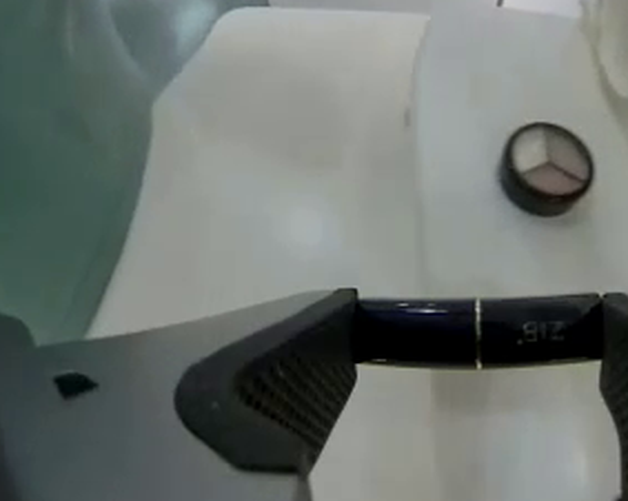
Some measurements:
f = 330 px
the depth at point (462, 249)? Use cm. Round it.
Close to 15 cm.
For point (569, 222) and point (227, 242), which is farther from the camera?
point (227, 242)
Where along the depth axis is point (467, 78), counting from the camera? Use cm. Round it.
18 cm or so.
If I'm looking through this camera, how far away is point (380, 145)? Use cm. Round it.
Close to 28 cm.
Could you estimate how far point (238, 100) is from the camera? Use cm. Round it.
About 35 cm.
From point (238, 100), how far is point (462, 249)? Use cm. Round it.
About 29 cm.
